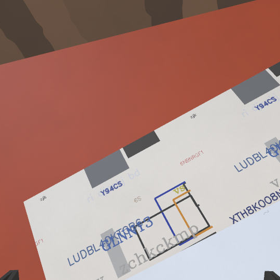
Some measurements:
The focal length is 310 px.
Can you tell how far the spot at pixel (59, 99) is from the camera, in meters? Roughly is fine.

0.24 meters or so.

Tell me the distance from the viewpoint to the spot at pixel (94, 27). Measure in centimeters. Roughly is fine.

59 centimeters from the camera.

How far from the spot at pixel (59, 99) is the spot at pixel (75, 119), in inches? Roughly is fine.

Estimated: 1 inch.

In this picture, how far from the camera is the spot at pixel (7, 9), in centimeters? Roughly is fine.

Close to 54 centimeters.

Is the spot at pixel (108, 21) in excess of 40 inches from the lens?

No.

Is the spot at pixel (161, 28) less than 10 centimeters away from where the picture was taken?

No.

